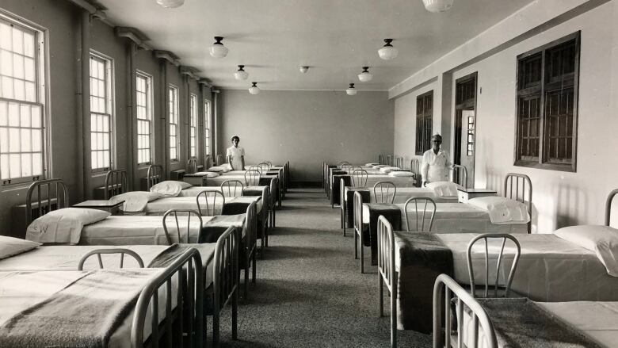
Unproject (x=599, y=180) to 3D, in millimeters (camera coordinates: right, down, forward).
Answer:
(2986, 65, 4559)

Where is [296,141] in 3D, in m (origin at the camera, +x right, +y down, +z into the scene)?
(-0.39, -1.03, 14.10)

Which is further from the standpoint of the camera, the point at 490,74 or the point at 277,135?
the point at 277,135

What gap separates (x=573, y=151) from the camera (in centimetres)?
496

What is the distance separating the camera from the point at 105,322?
171cm

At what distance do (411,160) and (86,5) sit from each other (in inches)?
329

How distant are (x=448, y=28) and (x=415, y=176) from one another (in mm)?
4652

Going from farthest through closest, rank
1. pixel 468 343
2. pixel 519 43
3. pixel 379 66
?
1. pixel 379 66
2. pixel 519 43
3. pixel 468 343

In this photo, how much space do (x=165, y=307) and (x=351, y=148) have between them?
1243 cm

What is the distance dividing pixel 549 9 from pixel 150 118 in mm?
6533

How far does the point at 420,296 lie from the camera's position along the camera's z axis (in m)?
2.92

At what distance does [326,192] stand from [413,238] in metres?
8.44

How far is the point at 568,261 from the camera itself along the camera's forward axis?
10.2ft

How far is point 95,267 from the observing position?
2.90m

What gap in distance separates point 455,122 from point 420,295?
6.43 metres

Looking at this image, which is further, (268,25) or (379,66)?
(379,66)

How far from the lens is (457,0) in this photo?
5.32m

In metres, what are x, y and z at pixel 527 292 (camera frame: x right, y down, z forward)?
(1.50, 0.81, 3.05)

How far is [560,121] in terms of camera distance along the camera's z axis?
210 inches

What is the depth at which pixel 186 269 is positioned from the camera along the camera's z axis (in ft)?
7.06

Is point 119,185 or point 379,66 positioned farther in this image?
point 379,66

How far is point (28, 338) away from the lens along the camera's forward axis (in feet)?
5.22

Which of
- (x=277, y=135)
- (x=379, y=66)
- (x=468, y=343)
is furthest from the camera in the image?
(x=277, y=135)
